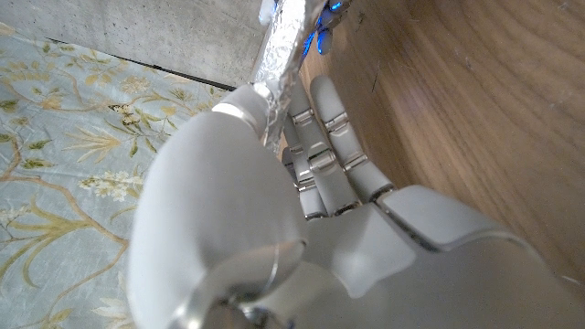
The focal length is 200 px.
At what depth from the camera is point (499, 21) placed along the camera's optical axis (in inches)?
6.14

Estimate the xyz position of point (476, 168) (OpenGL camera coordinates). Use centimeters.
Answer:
(14.4, 0.1, -15.5)

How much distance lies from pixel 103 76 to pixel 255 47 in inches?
19.67

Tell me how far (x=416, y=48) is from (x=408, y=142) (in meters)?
0.092

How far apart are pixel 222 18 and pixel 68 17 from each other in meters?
0.494

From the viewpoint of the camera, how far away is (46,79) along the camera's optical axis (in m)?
0.523

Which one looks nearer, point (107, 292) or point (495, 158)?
point (495, 158)

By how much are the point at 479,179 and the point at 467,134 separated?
0.034 m

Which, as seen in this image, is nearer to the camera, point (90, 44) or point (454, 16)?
point (454, 16)

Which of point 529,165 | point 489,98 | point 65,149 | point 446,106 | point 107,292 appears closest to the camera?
point 529,165

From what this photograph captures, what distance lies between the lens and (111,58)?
635 millimetres

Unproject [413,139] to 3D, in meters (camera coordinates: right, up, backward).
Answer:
(0.125, 0.028, -0.202)

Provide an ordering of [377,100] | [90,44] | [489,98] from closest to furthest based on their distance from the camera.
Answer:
1. [489,98]
2. [377,100]
3. [90,44]

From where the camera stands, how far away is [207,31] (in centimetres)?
74.3

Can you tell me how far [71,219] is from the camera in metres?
0.375

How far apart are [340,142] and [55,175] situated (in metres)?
0.571

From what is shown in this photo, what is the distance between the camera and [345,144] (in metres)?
0.120

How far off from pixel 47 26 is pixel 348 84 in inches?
40.31

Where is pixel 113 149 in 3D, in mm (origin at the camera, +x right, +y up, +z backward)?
(-423, 45, -493)

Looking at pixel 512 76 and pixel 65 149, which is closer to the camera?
pixel 512 76

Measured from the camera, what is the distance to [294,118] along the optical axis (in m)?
0.124

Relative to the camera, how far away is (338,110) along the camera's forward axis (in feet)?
0.401

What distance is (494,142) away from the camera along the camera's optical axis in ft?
0.487
